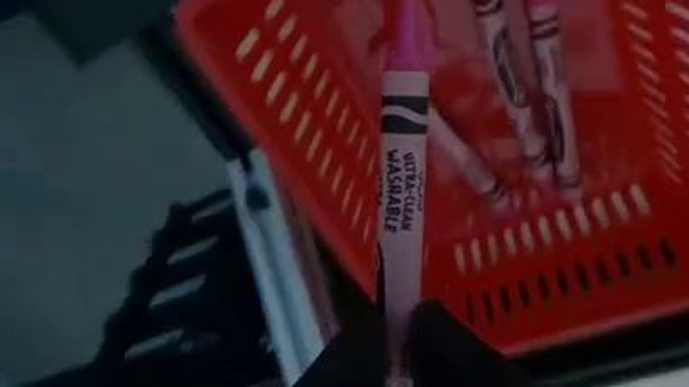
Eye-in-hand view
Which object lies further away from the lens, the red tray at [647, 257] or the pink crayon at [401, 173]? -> the red tray
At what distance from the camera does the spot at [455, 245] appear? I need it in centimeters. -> 21.4 cm
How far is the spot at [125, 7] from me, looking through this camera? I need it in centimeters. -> 17.3 cm
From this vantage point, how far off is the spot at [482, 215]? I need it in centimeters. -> 20.7 cm
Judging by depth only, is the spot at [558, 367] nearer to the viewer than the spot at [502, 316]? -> nope
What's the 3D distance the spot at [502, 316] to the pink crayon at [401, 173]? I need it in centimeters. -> 11.2 cm
